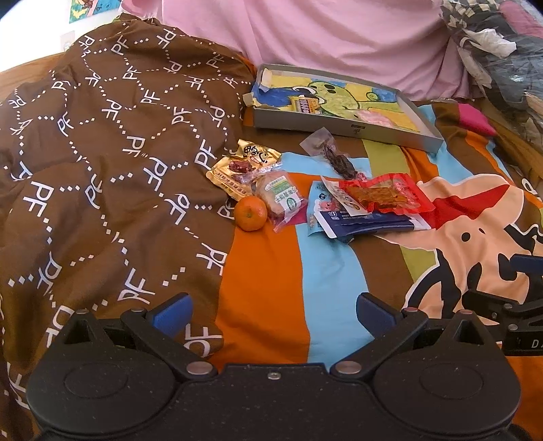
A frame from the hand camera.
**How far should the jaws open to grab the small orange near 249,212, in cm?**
~3.6 cm

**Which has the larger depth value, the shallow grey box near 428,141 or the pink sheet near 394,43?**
The pink sheet

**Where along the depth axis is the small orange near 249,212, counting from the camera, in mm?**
~263 mm

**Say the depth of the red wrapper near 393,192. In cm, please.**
~33.5 cm

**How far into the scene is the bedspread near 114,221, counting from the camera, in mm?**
~204 mm

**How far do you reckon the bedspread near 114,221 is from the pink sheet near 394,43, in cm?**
~70.0 cm

